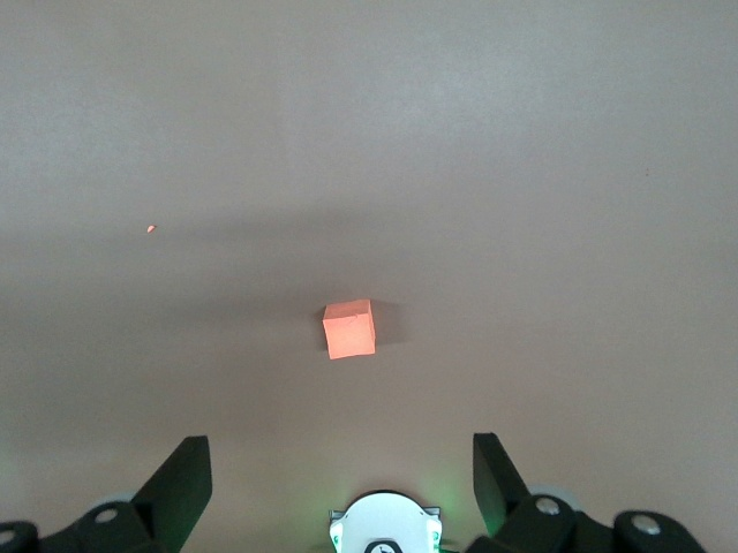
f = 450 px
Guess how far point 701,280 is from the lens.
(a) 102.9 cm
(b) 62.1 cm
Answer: (b) 62.1 cm
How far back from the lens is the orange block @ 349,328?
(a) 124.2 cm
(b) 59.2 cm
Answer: (b) 59.2 cm
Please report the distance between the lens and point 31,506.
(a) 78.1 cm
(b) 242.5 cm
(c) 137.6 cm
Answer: (a) 78.1 cm
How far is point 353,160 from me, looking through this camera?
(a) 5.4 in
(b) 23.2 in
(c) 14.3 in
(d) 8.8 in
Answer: (b) 23.2 in
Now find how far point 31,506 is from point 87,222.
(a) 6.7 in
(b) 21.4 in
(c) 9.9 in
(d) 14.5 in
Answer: (b) 21.4 in
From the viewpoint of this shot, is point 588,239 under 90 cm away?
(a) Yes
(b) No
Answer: (a) Yes
